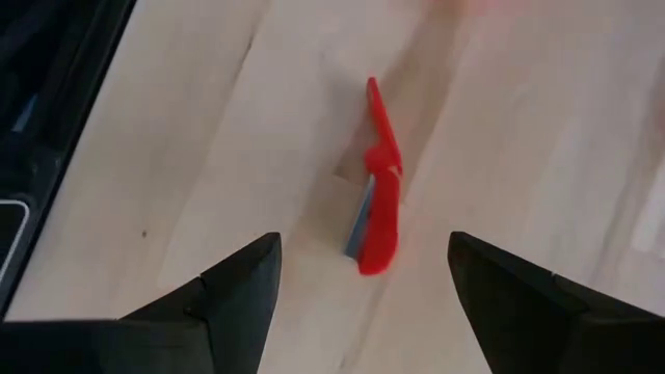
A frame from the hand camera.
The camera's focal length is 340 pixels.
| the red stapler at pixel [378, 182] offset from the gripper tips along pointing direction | 2 centimetres |
